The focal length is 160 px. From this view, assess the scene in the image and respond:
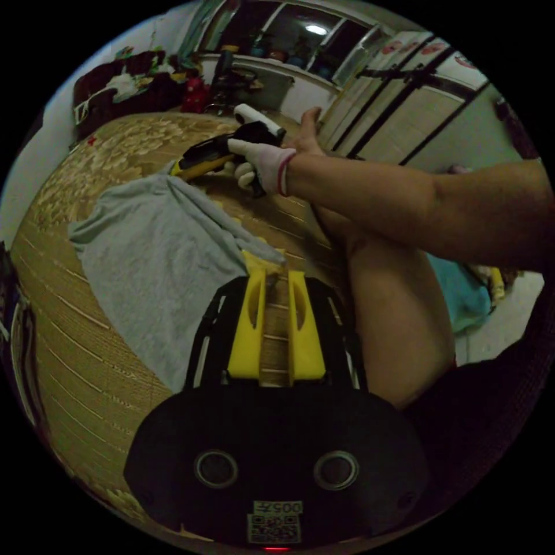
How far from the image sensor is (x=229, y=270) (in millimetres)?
269

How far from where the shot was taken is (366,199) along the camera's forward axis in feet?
0.652

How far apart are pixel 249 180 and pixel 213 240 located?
15.5cm

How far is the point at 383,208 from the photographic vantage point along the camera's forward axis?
0.189m

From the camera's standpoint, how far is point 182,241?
254 millimetres

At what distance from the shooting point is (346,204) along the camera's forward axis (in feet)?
0.749

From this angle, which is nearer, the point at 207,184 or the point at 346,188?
the point at 346,188

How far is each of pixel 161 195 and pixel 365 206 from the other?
15.51 inches

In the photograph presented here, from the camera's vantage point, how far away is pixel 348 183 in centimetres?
20.3

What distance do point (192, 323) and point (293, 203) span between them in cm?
40.0

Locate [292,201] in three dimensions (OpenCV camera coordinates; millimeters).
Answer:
(38, -238, 437)

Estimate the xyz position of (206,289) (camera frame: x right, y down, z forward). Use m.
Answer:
(-0.118, 0.010, 0.245)

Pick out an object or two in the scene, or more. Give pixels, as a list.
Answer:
- bamboo mat (87, 370)
- light gray short sleeve shirt (156, 260)
- teal cloth (462, 292)

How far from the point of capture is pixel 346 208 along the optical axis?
0.236 m

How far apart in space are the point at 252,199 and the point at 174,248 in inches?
9.26

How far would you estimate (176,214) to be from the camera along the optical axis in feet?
0.872
